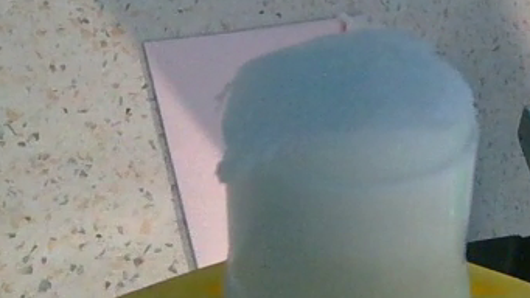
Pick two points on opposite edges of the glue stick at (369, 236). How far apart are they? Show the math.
Physical size ≈ 2.2 cm
Opposite edges: (229, 236), (465, 236)
Size in the image = 465 − 229 = 236 px
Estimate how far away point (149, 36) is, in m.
0.22
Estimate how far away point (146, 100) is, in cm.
21.4
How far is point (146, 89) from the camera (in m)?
0.21
